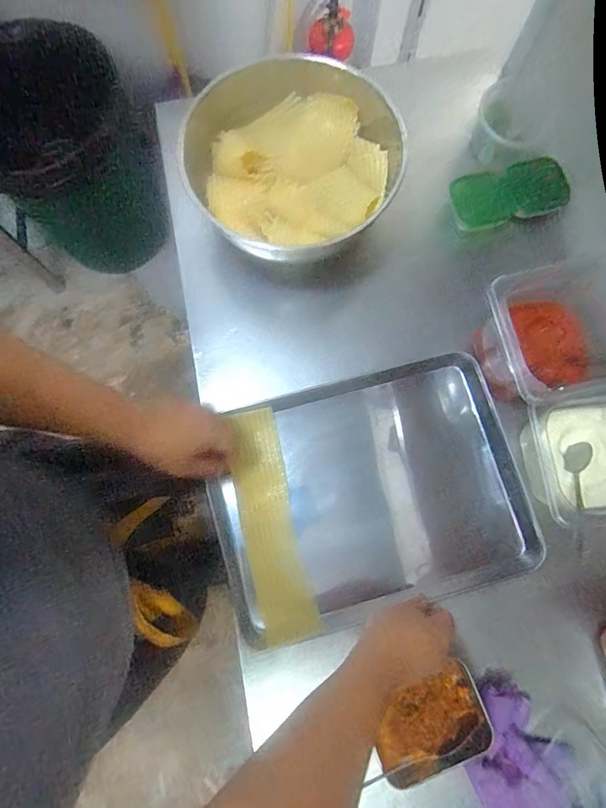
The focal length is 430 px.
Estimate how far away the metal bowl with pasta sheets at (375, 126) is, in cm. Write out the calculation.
Edge pixels: (179, 159), (406, 159)
Physical size ≈ 34.4 cm
Size in pixels = 406 - 179 = 227 px
Distance from the camera = focal length × physical size / size in pixels = 430 × 34.4 / 227 = 65.2 cm
